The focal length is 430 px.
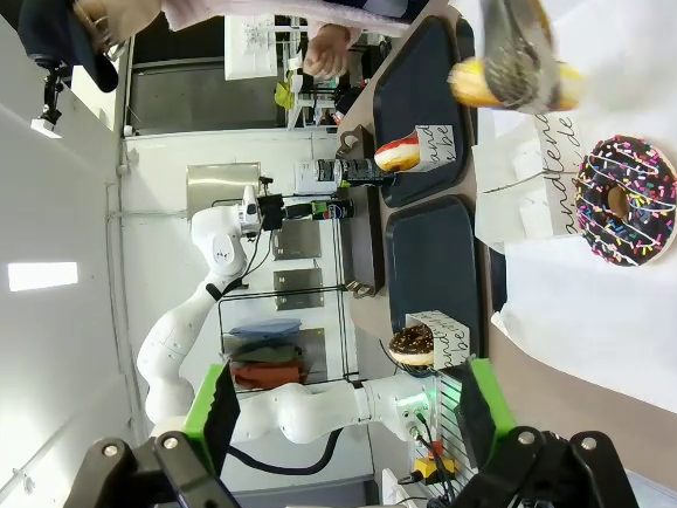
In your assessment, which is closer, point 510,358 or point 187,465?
point 187,465

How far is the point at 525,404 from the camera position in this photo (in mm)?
418

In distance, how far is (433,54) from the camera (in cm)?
53.7

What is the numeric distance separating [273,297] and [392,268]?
9.465 feet

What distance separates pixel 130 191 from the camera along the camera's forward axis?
135.45 inches

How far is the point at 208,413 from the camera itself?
10.8cm

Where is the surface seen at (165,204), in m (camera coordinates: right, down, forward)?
(-1.502, -0.435, 3.489)

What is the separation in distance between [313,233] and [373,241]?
2735mm

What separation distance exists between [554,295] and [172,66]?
3.987 meters

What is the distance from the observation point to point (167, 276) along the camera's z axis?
351.3 centimetres

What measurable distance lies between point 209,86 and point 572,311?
3.846 m

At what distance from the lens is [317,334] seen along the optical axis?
364.4cm

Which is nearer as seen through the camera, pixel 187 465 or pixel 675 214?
pixel 187 465

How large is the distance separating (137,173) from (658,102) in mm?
3845

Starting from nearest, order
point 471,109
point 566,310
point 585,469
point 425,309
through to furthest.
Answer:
point 585,469
point 566,310
point 471,109
point 425,309

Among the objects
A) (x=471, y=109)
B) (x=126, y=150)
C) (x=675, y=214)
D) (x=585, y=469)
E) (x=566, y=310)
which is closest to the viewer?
(x=585, y=469)

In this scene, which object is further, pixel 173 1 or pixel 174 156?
pixel 174 156

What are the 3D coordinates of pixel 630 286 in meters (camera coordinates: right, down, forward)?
(0.224, 0.024, 0.273)

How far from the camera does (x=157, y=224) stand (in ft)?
11.429

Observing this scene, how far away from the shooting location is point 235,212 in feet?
3.219

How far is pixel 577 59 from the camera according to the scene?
293 mm

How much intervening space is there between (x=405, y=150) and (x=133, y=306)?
139.22 inches

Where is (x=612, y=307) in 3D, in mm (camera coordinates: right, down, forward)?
(220, 42, 293)
